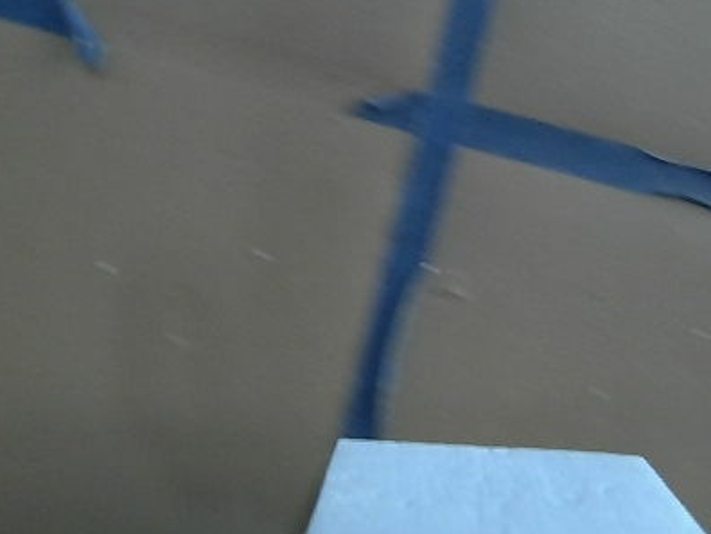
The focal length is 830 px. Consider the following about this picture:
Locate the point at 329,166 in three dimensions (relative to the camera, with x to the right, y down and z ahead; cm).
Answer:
(-0.6, -2.2, 18.5)

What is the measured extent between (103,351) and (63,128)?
0.051 metres

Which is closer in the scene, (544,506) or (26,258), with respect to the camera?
(544,506)

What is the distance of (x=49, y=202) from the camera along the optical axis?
7.57 inches

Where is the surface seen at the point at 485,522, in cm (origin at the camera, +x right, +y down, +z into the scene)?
(1.5, 3.0, 9.8)

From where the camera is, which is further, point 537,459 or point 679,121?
point 679,121

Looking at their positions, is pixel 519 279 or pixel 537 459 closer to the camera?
pixel 537 459

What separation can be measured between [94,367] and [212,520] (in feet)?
0.142

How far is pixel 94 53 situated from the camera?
191 mm

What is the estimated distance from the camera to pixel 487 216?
7.17 inches

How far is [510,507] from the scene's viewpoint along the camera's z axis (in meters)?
0.102

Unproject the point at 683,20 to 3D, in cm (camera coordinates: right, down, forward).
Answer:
(7.2, -5.4, 17.7)

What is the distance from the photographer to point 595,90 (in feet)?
0.588

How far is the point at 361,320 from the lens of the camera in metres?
0.185

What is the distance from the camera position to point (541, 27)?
0.591 feet

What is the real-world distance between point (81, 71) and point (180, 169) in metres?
0.032

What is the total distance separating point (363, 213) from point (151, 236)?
0.048 metres

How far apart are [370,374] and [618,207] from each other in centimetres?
6.6

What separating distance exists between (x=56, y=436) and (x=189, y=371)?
0.110 feet

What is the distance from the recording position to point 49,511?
19.4cm

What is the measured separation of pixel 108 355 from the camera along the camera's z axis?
191 mm
